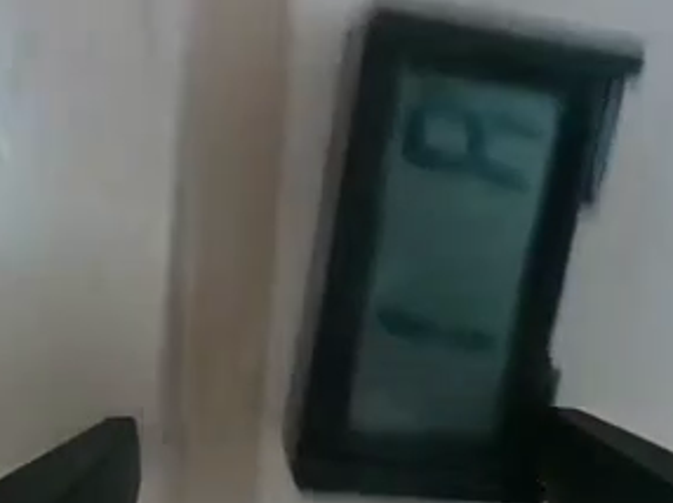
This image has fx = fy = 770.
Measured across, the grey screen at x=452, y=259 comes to 1.9 cm.
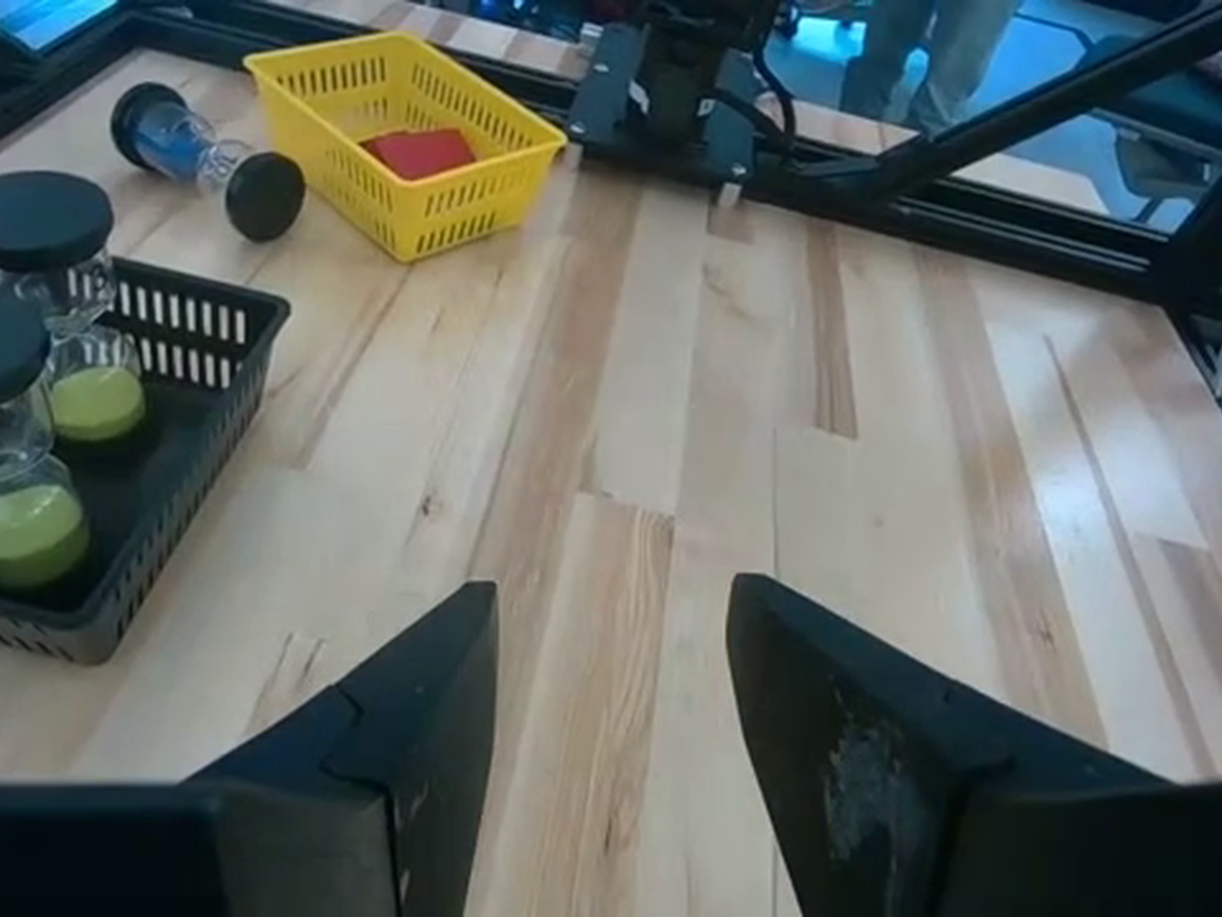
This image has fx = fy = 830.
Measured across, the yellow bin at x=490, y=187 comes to 17.1 cm.
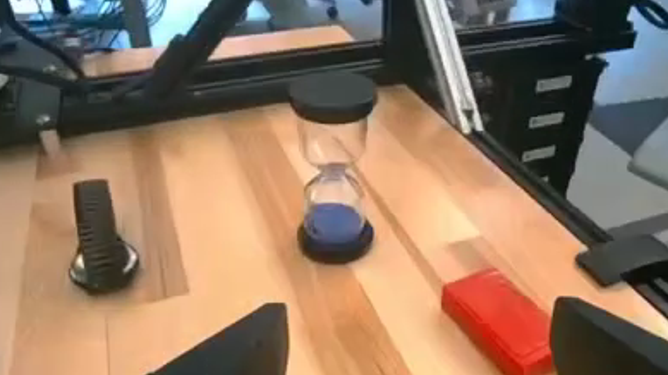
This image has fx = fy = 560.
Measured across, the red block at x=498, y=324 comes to 3.7 cm.
